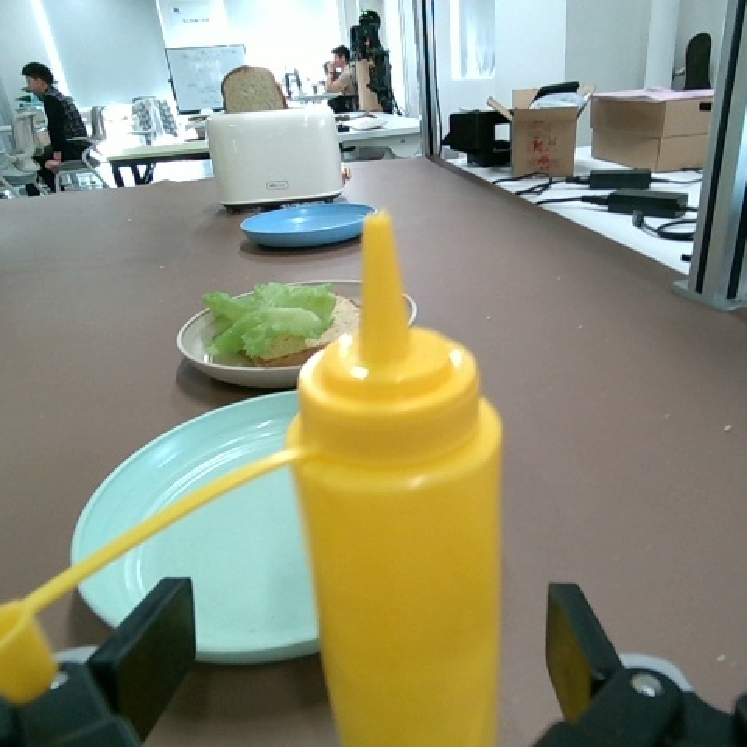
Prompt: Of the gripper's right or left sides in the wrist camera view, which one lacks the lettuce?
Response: right

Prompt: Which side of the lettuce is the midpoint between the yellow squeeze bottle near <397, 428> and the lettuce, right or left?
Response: right

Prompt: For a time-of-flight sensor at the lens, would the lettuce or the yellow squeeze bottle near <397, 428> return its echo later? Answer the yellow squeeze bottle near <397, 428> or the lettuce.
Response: the lettuce

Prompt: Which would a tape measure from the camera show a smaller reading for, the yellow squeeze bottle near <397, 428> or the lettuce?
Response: the yellow squeeze bottle

